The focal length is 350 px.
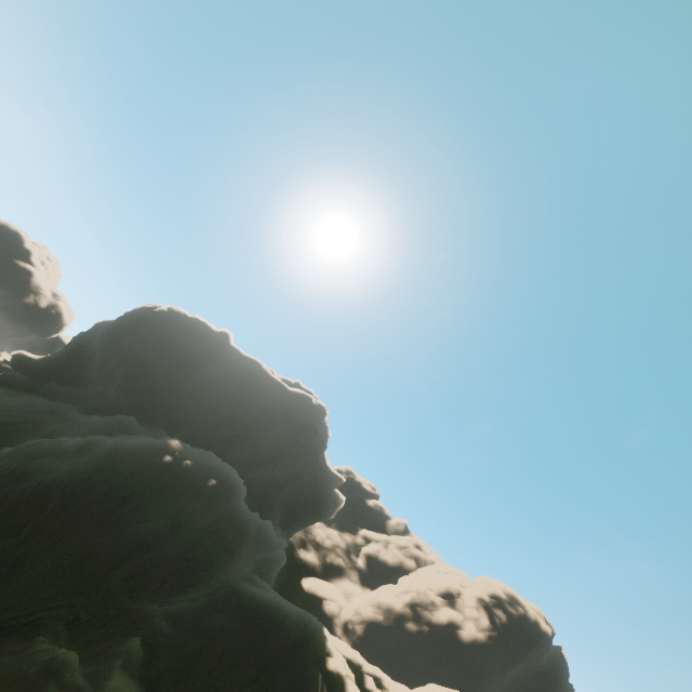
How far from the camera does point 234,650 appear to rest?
26312mm

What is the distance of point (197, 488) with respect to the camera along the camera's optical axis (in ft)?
94.2

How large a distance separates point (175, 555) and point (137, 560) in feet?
8.50

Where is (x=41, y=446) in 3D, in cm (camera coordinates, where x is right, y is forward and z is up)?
(-2430, 2762, -799)

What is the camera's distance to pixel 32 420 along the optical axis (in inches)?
1486

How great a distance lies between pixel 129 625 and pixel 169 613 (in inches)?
160

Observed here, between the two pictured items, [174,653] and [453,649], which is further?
[453,649]

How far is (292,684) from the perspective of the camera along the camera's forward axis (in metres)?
26.5

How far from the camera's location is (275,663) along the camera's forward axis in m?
27.5

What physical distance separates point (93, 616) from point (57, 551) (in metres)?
6.89

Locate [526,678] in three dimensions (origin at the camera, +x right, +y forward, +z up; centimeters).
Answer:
(3977, 7644, -7345)

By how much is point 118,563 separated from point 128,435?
12165 millimetres

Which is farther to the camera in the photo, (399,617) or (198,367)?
(399,617)

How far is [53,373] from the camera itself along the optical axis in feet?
163

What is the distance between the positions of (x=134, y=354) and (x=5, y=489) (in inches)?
1100

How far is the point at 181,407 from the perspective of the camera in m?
48.2

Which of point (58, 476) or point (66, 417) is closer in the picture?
point (58, 476)

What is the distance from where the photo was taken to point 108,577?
81.0 ft

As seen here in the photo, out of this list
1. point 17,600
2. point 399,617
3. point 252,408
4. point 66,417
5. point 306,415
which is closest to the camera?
point 17,600

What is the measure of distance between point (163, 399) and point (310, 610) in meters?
62.3

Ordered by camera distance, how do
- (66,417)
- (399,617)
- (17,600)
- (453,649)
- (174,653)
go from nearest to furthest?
(17,600), (174,653), (66,417), (453,649), (399,617)

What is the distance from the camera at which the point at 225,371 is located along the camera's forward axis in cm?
5247

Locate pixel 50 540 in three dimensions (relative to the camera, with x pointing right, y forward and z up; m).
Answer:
(-19.70, 23.05, -12.93)
